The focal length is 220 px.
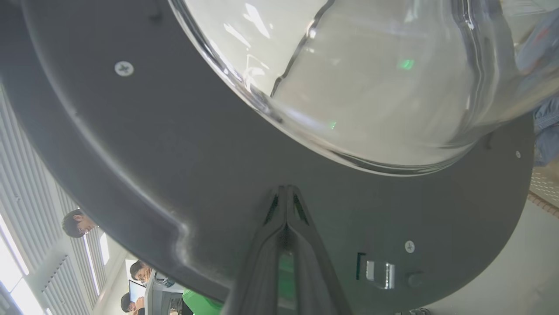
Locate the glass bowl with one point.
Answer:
(349, 66)

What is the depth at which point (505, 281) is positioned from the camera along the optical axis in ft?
1.227

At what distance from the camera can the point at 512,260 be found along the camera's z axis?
371mm

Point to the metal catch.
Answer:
(378, 274)

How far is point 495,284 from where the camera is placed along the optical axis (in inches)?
15.27
